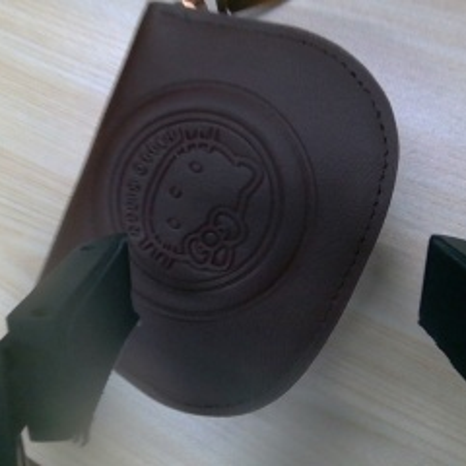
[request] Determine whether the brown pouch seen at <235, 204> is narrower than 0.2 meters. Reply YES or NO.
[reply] YES
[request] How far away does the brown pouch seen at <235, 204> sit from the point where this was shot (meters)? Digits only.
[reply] 0.11
